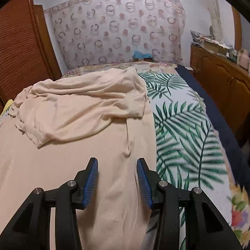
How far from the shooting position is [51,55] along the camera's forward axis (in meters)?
1.035

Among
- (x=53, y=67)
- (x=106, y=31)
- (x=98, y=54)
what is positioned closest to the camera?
(x=53, y=67)

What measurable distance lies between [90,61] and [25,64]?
135.7 centimetres

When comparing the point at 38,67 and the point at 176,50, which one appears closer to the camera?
the point at 38,67

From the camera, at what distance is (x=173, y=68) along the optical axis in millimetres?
1173

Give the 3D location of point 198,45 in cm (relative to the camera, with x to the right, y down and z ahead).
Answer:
(114.3, -122.1, 125.5)

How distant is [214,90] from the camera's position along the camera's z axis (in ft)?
3.819

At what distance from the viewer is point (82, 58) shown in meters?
1.858

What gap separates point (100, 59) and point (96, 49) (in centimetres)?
20.3

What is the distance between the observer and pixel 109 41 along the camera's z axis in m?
1.628

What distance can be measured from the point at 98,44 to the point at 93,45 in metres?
0.092

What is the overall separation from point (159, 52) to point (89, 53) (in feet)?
3.964

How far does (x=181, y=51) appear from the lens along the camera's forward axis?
161.6 cm

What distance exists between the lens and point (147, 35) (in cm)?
151.5

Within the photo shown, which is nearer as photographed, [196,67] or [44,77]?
[44,77]

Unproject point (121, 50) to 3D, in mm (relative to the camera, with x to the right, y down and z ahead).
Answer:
(-46, -1252, 1735)

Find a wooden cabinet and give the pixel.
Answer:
(233,85)

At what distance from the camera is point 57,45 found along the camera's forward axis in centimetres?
161.4
